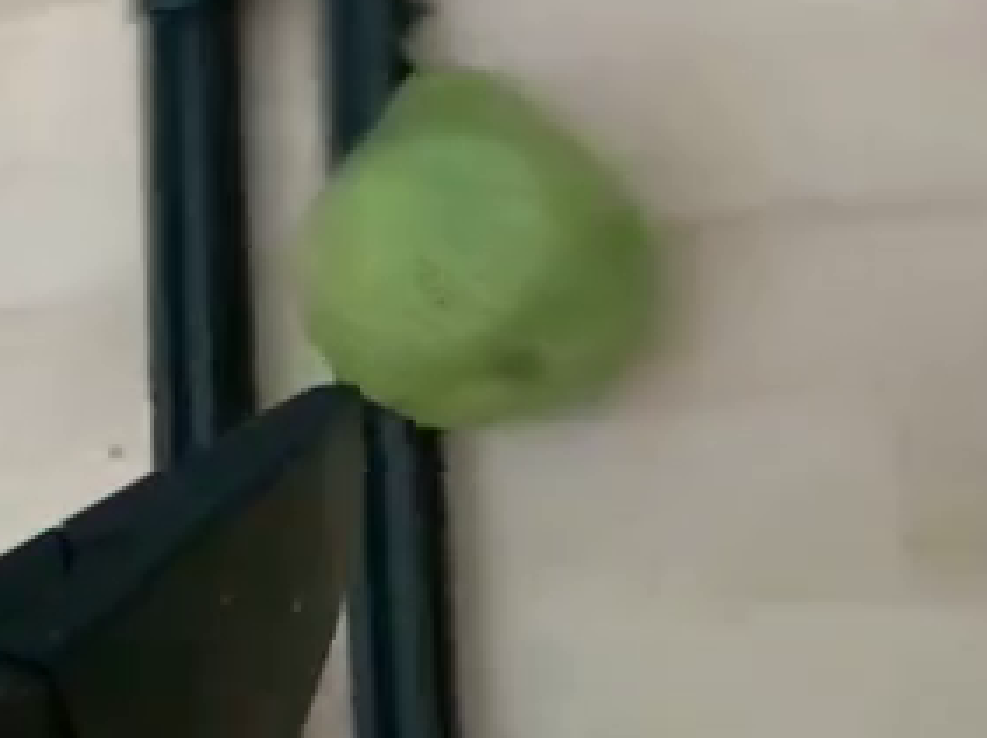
Operator: In this image, is the pale green fruit at 481,243 narrower than 0.06 metres? Answer yes or no.
Robot: no
Operator: Could you estimate how far the pale green fruit at 481,243 is from the camera? Measure in m.
Robot: 0.229 metres
